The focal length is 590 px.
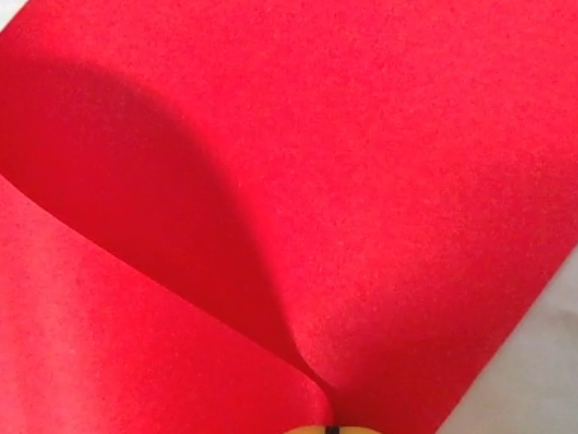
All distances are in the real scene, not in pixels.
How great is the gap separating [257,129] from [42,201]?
4.0 centimetres

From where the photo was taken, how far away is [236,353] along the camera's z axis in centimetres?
9.5

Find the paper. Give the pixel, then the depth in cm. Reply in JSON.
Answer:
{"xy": [376, 95], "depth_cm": 9.0}

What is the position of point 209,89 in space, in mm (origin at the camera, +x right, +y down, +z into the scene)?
(-13, -21, 98)

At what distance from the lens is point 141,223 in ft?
0.329

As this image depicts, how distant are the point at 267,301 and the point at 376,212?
2.2 centimetres

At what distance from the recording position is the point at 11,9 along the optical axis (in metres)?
0.112

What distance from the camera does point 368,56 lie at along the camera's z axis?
0.295ft

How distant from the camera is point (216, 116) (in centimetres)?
9.7

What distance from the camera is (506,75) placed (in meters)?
0.084

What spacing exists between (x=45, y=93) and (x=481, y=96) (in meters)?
0.074

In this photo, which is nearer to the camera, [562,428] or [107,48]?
[562,428]

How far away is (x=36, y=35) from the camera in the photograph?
0.108m

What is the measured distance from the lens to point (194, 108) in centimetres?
9.8

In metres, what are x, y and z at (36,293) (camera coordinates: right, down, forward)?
(-0.043, 0.013, 0.104)

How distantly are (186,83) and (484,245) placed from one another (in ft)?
0.177
